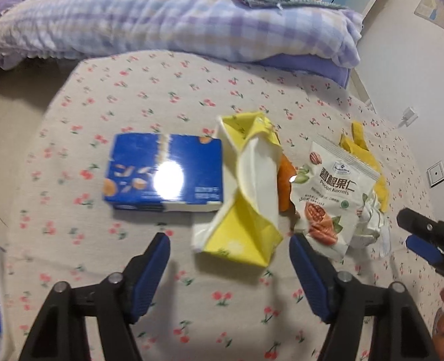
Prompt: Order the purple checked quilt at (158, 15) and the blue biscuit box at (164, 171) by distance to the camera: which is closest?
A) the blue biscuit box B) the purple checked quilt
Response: A) the blue biscuit box

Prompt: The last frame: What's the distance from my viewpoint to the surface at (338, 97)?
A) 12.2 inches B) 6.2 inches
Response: A) 12.2 inches

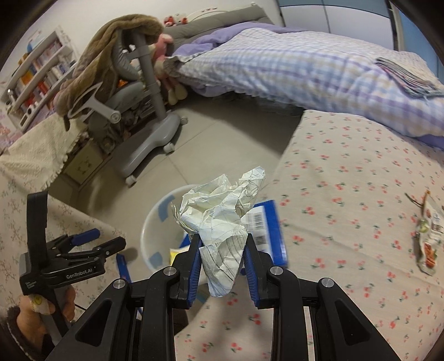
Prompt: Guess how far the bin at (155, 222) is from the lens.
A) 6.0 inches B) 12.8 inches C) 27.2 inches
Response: B) 12.8 inches

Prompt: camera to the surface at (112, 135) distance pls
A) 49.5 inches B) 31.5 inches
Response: A) 49.5 inches

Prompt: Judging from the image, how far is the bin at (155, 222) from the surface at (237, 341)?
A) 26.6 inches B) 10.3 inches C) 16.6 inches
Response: B) 10.3 inches

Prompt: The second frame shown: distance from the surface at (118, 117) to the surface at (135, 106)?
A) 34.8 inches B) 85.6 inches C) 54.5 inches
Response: A) 34.8 inches

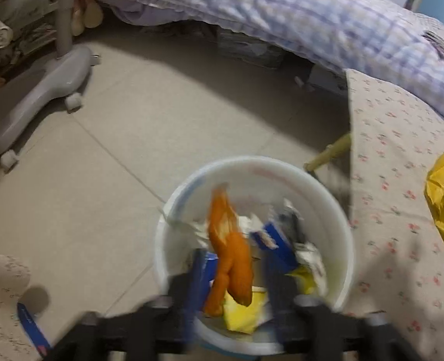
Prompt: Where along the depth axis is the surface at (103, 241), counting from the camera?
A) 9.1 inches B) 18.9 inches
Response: B) 18.9 inches

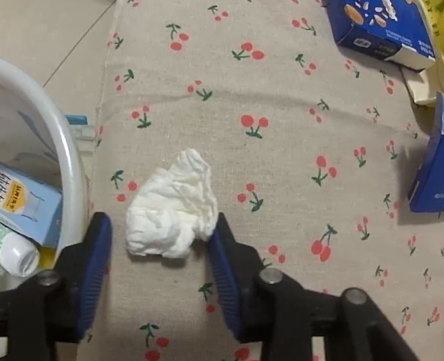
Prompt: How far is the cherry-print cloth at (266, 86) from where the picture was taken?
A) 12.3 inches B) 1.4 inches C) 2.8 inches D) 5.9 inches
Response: D) 5.9 inches

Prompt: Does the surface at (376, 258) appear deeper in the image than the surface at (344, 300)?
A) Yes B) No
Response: A) Yes

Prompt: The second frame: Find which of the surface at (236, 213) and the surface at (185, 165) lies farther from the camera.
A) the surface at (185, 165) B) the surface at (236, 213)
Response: A) the surface at (185, 165)

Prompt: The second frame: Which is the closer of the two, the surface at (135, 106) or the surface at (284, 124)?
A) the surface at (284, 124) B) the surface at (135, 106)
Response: A) the surface at (284, 124)

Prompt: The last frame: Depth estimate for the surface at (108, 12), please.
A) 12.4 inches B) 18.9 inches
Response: B) 18.9 inches

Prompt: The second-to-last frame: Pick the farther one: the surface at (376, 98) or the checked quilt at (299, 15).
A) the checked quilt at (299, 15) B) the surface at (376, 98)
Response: A) the checked quilt at (299, 15)

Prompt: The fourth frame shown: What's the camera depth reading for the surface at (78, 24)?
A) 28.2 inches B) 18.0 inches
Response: B) 18.0 inches

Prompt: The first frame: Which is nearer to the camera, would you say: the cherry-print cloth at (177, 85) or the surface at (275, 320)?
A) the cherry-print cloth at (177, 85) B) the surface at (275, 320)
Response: B) the surface at (275, 320)

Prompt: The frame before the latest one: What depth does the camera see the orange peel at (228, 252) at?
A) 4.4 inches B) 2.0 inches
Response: A) 4.4 inches

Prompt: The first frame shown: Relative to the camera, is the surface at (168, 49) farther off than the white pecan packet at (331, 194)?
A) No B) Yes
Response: B) Yes

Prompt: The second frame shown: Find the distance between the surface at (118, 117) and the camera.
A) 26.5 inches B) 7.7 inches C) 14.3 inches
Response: A) 26.5 inches

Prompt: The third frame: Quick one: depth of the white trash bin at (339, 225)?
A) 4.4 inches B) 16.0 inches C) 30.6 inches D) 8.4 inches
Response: D) 8.4 inches

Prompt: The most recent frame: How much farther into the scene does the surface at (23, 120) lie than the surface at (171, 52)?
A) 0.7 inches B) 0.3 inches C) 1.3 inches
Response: C) 1.3 inches

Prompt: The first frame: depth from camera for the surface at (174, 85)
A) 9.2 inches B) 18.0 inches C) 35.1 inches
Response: A) 9.2 inches

